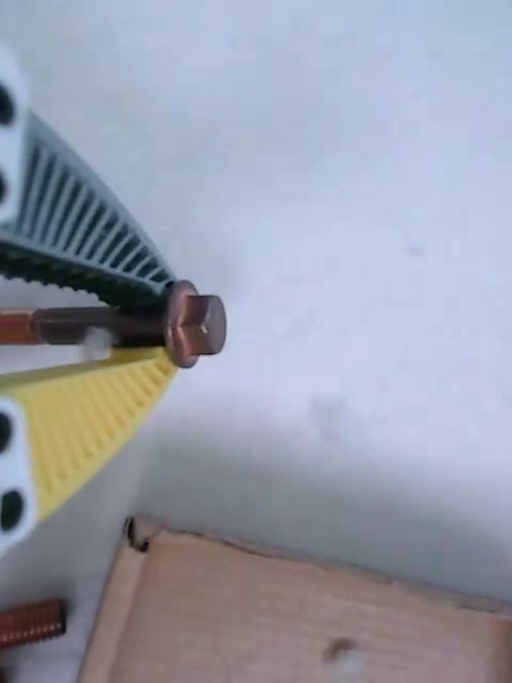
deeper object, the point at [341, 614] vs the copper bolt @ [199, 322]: point at [341, 614]
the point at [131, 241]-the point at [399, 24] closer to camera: point at [131, 241]
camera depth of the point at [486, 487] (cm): 18.7
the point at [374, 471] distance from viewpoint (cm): 17.4
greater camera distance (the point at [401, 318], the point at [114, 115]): point at [401, 318]
